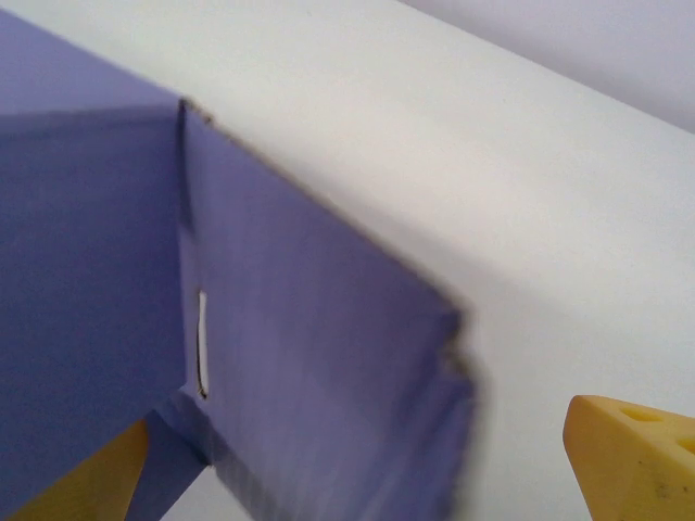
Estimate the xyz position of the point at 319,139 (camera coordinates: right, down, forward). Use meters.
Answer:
(-0.023, -0.093, 0.327)

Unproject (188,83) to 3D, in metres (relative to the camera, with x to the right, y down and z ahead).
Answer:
(-0.131, -0.143, 0.342)

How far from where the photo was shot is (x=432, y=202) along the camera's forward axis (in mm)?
308

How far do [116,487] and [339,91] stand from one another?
338 millimetres

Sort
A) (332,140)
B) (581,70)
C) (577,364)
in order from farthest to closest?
(581,70), (332,140), (577,364)

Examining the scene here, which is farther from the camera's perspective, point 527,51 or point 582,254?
point 527,51

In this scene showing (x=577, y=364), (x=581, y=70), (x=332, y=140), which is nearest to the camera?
(x=577, y=364)

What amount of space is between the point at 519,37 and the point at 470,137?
0.142 meters

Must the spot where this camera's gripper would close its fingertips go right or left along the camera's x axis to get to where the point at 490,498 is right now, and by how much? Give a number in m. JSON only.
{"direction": "right", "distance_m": 0.068}

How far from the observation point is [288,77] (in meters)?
0.363

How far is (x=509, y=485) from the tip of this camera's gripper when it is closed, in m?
0.163

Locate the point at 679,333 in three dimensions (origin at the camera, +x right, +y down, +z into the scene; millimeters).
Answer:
(216, 49, 275)

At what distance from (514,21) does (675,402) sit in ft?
1.151

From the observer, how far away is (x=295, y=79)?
36.3cm

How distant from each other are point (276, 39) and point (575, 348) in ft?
1.169

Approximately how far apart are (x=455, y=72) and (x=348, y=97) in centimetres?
11.8

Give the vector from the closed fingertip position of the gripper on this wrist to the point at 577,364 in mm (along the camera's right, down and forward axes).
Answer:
(136, 27, 161)

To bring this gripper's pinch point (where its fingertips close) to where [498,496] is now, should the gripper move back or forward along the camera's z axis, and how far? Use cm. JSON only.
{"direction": "forward", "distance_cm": 11.6}

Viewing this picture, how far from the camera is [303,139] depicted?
325 mm

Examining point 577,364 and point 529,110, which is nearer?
point 577,364

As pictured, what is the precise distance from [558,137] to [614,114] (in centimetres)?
7.2

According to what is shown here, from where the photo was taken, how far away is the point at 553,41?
39.5 centimetres

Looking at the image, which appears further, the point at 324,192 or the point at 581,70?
the point at 581,70

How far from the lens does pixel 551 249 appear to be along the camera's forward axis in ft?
0.984

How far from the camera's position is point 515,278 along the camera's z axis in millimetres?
282

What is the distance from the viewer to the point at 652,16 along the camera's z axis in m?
0.345

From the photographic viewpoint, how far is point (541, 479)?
0.216 metres
